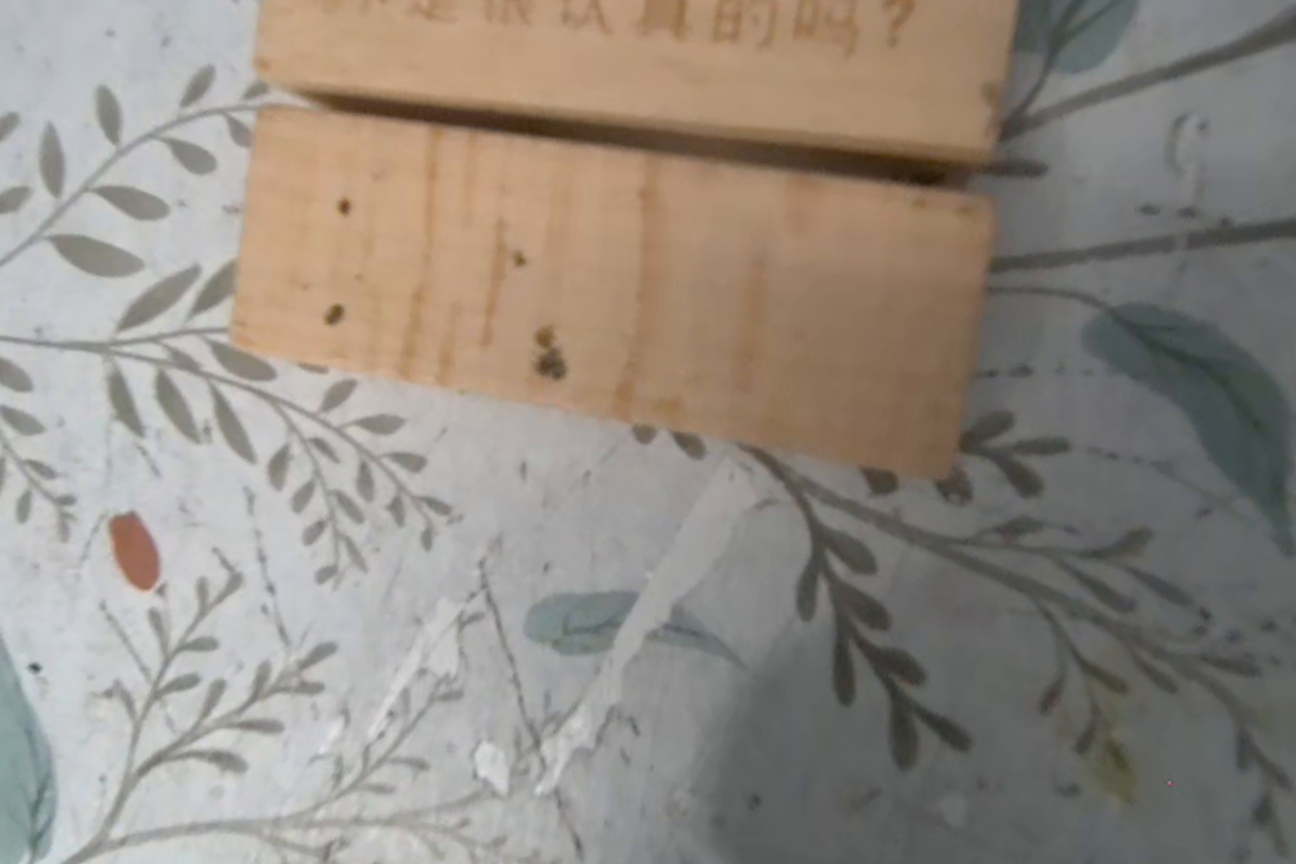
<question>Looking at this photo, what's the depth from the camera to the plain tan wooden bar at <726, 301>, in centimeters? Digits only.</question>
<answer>9.4</answer>
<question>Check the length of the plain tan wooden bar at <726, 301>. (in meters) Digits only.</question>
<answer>0.074</answer>
